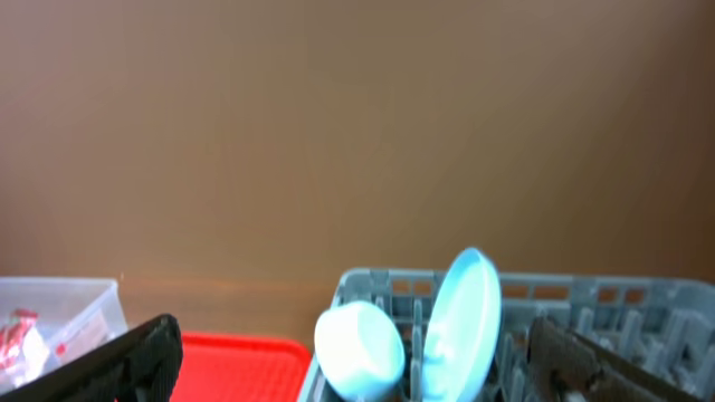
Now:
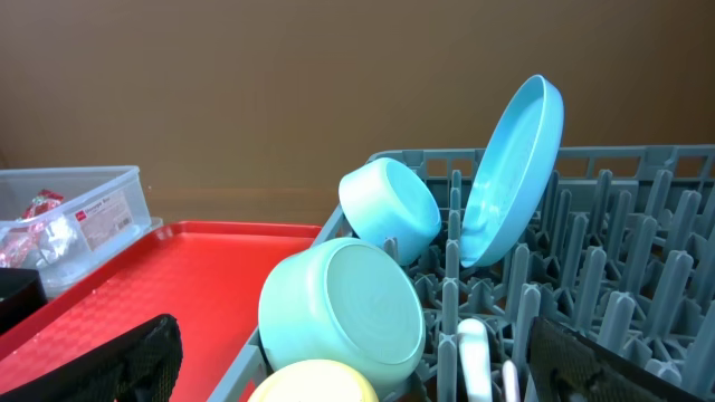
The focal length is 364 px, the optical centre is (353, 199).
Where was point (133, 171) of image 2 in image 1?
[112, 288]
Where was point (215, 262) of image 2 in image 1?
[195, 385]
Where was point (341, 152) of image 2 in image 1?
[313, 253]
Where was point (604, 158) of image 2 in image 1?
[541, 286]
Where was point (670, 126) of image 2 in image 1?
[596, 242]
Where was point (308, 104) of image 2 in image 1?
[283, 212]
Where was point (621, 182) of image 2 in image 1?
[556, 305]
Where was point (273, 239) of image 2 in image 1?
[250, 354]
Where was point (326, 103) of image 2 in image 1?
[299, 212]
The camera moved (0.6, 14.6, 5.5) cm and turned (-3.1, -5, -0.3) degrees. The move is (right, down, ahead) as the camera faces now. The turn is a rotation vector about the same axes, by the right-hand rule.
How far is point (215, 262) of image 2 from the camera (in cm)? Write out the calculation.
In image 1: (195, 385)
Lens distortion: small
Corrected for the turn = (195, 385) rotated by (3.1, 5, 0.3) degrees = (234, 355)
Shift in y = 355 − 262 = 93 px
Pixels from centre = 355 − 199 = 156 px
Depth = (focal length × move down − pixels from centre × move ahead) ÷ shift = (364 × 14.6 − 156 × 5.5) ÷ 93 = (5314.4 − 858) ÷ 93 = 4456.4 ÷ 93 = 47.9 cm
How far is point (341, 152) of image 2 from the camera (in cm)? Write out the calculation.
In image 1: (313, 253)
Lens distortion: small
Corrected for the turn = (313, 253) rotated by (3.1, 5, 0.3) degrees = (345, 233)
Shift in y = 233 − 152 = 81 px
Pixels from centre = 233 − 199 = 34 px
Depth = (focal length × move down − pixels from centre × move ahead) ÷ shift = (364 × 14.6 − 34 × 5.5) ÷ 81 = (5314.4 − 187) ÷ 81 = 5127.4 ÷ 81 = 63.3 cm
